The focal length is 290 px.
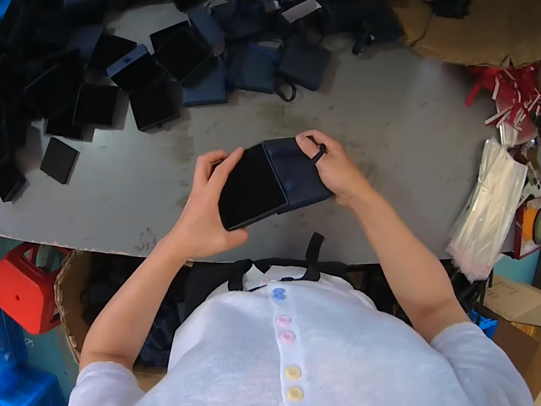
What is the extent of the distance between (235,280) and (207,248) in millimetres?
105

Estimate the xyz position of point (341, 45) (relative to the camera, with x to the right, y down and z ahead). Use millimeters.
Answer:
(166, -351, 565)

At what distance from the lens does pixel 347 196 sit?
0.375m

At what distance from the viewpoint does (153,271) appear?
320mm

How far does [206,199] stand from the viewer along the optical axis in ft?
1.099

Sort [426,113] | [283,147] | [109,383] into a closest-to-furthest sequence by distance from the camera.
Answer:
1. [109,383]
2. [283,147]
3. [426,113]

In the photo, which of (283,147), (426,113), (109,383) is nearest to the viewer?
(109,383)

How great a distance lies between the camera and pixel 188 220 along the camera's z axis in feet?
1.084

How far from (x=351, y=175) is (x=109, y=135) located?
48.7cm

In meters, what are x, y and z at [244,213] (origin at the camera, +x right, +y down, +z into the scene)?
(-0.032, 0.014, 0.356)

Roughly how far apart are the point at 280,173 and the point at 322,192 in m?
0.068

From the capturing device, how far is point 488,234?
0.629m

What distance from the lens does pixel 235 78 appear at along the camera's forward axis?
518 mm

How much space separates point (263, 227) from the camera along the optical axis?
603mm

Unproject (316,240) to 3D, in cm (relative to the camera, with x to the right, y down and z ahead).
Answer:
(9.2, 7.4, 56.0)

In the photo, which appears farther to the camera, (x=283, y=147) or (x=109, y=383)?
(x=283, y=147)

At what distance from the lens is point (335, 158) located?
1.221 feet

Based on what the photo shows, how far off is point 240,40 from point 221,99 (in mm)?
131

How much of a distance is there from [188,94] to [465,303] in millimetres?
1039

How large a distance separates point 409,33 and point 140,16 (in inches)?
25.16

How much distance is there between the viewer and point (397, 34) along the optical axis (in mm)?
558
